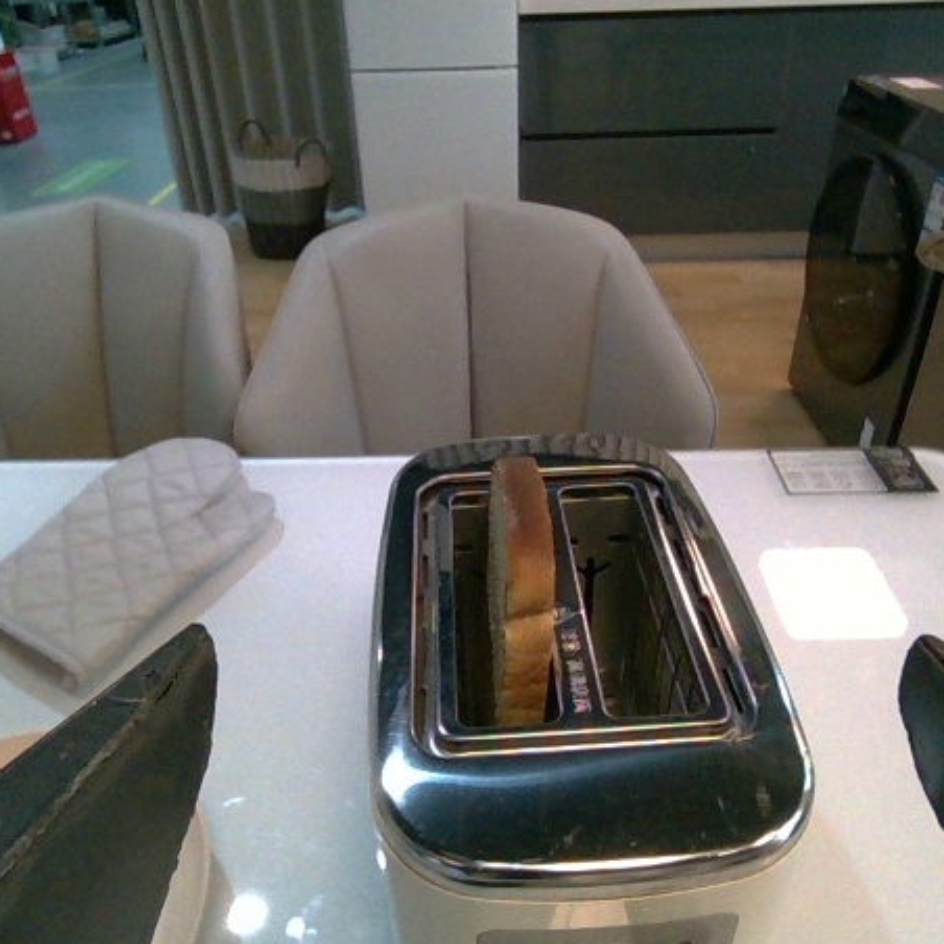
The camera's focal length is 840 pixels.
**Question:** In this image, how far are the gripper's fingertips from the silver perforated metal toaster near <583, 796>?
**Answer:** 7.6 in

